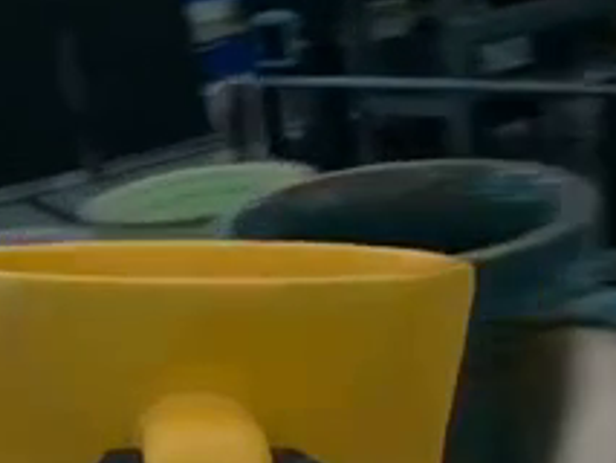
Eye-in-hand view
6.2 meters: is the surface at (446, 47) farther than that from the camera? No.
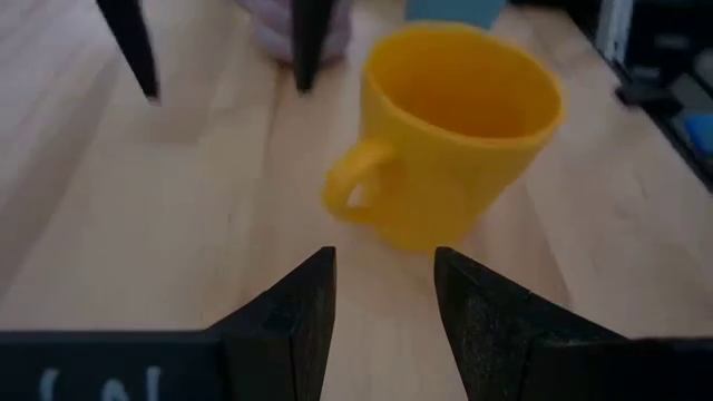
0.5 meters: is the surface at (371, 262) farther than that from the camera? No.
